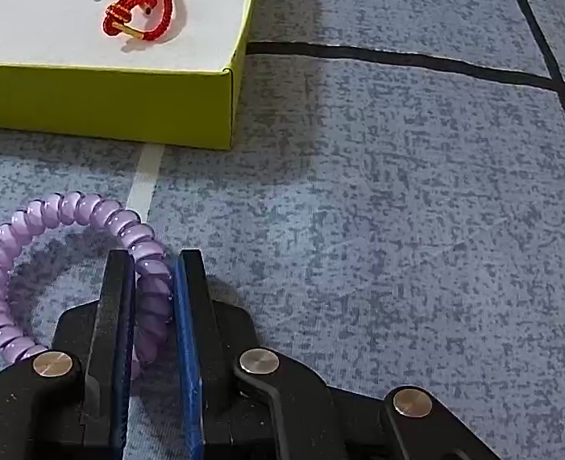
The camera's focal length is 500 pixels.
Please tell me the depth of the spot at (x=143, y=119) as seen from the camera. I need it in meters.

The camera is 0.136 m from the spot at (x=143, y=119).

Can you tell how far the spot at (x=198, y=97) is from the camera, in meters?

0.128 m from the camera.

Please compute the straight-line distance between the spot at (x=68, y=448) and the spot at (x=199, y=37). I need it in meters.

My estimate is 0.150 m.

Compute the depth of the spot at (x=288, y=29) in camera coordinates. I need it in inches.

7.0 in.

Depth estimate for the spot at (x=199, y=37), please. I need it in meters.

Looks like 0.171 m.

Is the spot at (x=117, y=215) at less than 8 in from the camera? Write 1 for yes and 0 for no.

1

